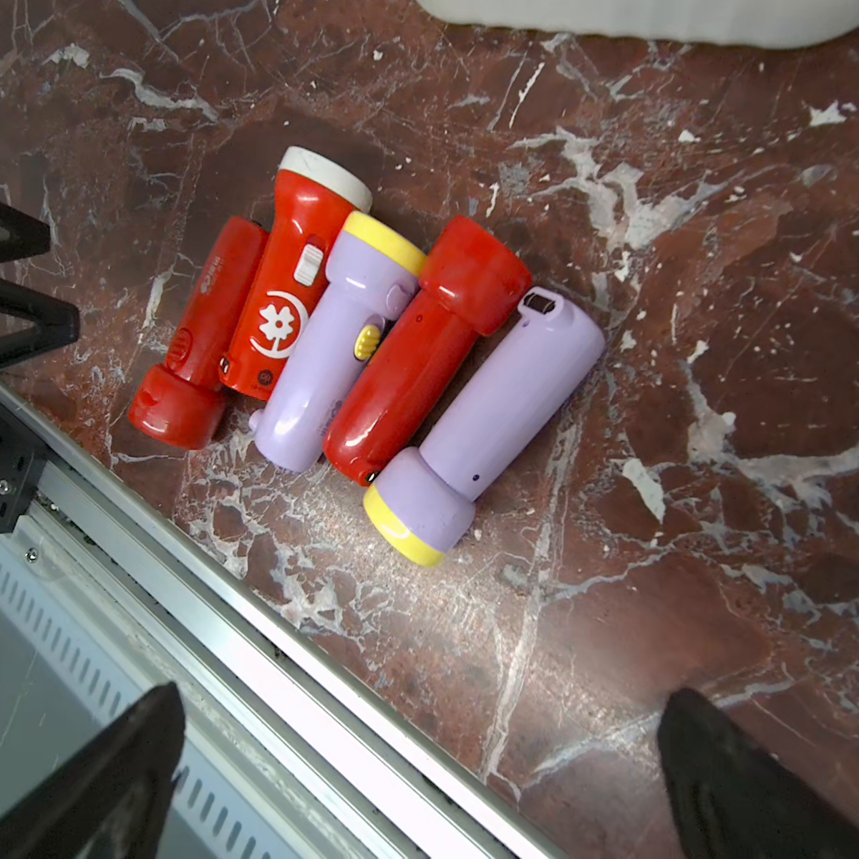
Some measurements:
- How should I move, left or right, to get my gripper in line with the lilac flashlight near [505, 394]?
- Right, that's it.
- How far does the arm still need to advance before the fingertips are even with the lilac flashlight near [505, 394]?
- Roughly 125mm ahead of the tips.
